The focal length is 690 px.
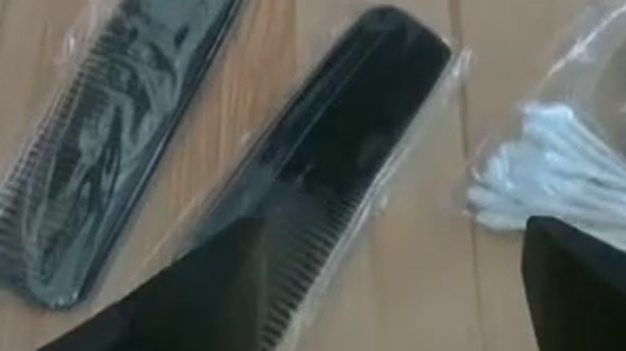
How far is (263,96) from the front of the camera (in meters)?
0.177

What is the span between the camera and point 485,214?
16.5 centimetres

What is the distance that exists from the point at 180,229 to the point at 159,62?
45 millimetres

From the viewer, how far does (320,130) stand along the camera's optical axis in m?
0.174

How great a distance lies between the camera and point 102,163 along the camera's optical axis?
16.7 cm

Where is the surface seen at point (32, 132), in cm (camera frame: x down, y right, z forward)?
(-1.1, -6.8, 16.9)

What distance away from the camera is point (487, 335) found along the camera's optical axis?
0.160 m

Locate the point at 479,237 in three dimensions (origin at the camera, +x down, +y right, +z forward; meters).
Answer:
(0.015, 0.041, 0.168)

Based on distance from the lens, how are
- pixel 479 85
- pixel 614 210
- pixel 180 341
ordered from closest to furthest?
pixel 180 341, pixel 614 210, pixel 479 85

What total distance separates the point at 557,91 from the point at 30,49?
138mm

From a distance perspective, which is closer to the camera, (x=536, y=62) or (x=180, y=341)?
(x=180, y=341)

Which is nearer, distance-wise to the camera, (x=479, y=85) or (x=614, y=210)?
(x=614, y=210)

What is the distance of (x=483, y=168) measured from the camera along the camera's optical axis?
0.172 m

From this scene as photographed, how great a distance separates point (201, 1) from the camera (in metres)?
0.185

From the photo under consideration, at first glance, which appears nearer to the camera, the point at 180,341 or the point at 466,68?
the point at 180,341

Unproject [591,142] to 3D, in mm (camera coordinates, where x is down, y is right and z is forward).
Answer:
(-8, 70, 168)

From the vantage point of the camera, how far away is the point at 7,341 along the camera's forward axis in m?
0.152

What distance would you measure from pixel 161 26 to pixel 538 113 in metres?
0.100

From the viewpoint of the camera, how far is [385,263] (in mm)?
164

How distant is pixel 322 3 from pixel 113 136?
0.220 ft

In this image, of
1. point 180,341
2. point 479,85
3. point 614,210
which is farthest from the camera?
point 479,85

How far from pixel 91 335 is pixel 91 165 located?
105mm
